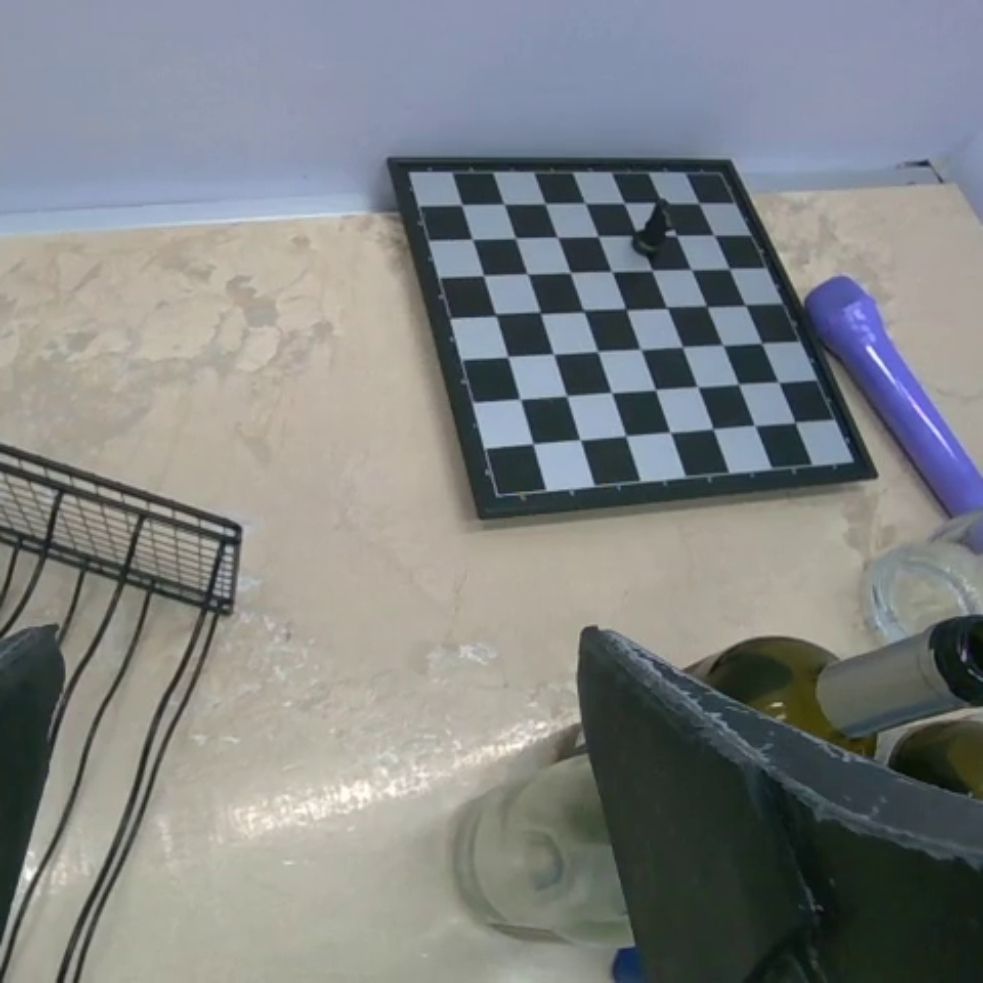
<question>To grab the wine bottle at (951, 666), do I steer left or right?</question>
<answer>The lateral correction needed for the wine bottle at (951, 666) is to the right.</answer>
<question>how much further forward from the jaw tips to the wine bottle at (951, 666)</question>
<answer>The approach depth from the fingertips to the wine bottle at (951, 666) is about 65 mm.</answer>
